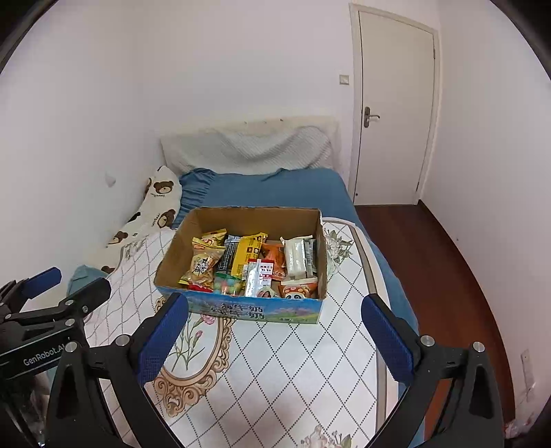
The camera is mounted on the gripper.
Depth comparison of the spot at pixel (311,113) and the spot at pixel (350,191): the farther is the spot at pixel (350,191).
The distance from the camera to the spot at pixel (269,129) is 1.5 m.
The depth at the spot at pixel (280,127) is 1.5 m.
Of the spot at pixel (138,347) and the spot at pixel (168,110), the more distant from the viewpoint is the spot at pixel (168,110).
